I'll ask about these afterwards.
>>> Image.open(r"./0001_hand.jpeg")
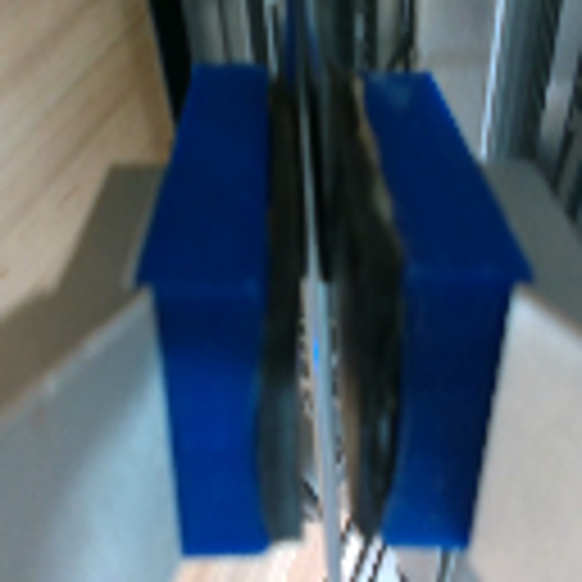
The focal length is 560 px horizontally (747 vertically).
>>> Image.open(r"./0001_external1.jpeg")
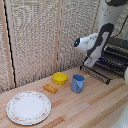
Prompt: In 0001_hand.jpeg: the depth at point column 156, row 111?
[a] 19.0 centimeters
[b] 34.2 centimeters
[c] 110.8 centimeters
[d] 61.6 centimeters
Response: a

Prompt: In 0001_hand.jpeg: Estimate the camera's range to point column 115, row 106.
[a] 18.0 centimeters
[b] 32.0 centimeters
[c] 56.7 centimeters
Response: a

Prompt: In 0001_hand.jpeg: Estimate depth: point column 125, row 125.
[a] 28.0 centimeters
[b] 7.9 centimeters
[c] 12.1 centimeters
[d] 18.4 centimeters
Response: d

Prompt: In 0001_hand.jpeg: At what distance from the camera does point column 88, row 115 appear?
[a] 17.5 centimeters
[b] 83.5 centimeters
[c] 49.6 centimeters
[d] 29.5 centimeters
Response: a

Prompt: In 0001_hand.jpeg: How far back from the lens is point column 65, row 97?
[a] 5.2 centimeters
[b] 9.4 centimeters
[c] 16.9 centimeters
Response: c

